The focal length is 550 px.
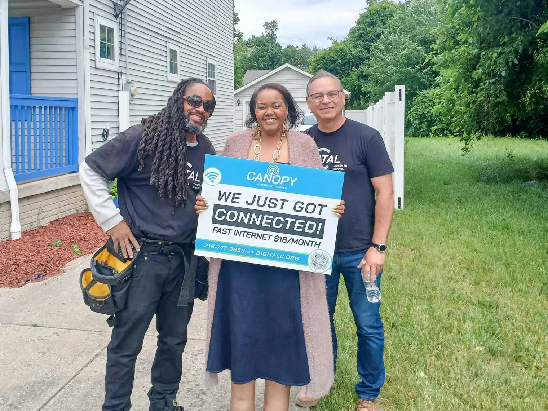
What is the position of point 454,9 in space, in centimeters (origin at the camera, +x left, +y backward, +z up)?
(-330, -1011, 358)

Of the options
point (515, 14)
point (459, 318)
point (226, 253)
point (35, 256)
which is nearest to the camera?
point (226, 253)

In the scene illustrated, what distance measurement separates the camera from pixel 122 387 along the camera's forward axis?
2733mm

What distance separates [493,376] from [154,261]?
2.27 meters

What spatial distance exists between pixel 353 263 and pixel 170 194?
103cm

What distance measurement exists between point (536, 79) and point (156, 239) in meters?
10.6

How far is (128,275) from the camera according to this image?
2.68 m

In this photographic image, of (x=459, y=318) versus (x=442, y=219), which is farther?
(x=442, y=219)

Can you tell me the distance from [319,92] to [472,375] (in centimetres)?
206

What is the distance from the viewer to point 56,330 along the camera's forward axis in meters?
4.22

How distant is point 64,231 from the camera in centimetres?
684

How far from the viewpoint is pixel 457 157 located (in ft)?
59.4

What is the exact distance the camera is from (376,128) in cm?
1228

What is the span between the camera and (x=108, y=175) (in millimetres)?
2621

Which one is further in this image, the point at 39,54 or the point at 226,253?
the point at 39,54

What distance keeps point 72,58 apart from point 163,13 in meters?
4.54

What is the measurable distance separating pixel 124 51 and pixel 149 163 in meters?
8.29

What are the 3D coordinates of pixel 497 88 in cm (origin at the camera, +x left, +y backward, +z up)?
(-426, -1059, 222)

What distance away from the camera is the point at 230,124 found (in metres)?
19.5

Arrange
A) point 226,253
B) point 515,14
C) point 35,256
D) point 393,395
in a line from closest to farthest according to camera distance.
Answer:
point 226,253
point 393,395
point 35,256
point 515,14

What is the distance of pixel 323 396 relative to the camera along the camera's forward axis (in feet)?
9.06

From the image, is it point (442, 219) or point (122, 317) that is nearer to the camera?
point (122, 317)

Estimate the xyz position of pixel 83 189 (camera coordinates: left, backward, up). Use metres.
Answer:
(0.90, -2.59, 0.08)
